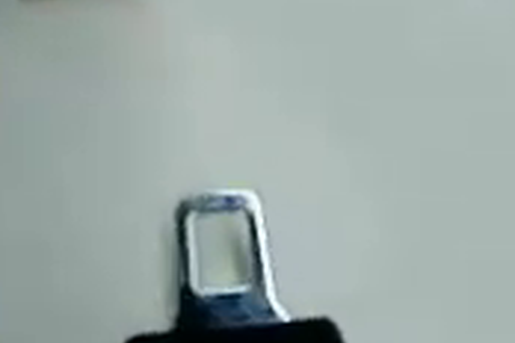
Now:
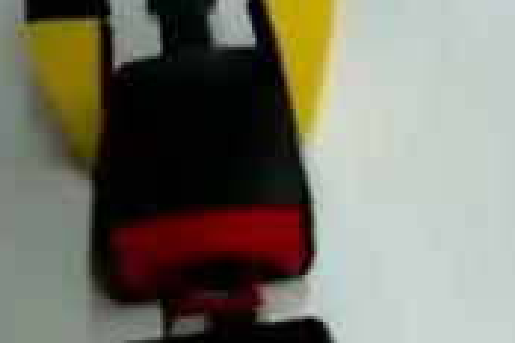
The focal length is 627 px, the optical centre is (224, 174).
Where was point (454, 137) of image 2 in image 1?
out of view
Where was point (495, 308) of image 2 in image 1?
out of view
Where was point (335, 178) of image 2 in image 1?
out of view
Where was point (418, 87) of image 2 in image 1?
out of view
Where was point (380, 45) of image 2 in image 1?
out of view
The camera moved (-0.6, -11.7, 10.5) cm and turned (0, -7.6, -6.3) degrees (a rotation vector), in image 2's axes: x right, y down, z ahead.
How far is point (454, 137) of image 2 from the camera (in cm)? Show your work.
Same point in image 1: out of view, so can't triangulate
Depth by eye ≈ 18.4 cm
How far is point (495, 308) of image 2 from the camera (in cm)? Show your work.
Same point in image 1: out of view, so can't triangulate
Depth by eye ≈ 14.4 cm
